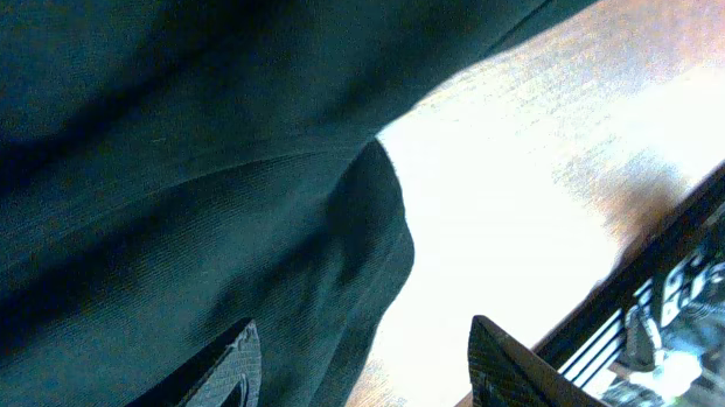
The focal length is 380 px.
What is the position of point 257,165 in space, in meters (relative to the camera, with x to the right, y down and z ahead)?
(-0.037, -0.014, 0.135)

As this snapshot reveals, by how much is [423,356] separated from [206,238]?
0.501ft

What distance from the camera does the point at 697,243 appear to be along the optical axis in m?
0.332

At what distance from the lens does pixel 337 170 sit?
159mm

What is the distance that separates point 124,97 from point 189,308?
76mm

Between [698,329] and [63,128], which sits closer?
[63,128]

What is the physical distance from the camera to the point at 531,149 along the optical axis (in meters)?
0.223

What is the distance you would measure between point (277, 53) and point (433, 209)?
109mm

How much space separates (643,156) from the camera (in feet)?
0.969

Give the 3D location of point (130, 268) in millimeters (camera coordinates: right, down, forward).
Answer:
(-76, 21, 124)

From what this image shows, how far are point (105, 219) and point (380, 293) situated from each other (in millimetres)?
121

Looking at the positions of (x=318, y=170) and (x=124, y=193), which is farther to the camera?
(x=318, y=170)

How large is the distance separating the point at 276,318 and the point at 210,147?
0.076 meters

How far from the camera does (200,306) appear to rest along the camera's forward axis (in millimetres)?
143

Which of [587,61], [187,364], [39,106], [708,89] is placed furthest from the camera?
[708,89]

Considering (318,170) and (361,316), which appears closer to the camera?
(318,170)

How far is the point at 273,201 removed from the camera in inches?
5.61

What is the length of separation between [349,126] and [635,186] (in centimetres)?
27.2

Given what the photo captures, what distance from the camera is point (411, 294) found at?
8.10 inches

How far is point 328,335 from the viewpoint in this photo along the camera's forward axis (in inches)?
6.97

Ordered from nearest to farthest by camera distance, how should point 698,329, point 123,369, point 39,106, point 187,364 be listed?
1. point 187,364
2. point 39,106
3. point 123,369
4. point 698,329

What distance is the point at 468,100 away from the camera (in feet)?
0.617

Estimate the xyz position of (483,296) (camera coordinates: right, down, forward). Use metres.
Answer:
(0.077, 0.059, 0.240)
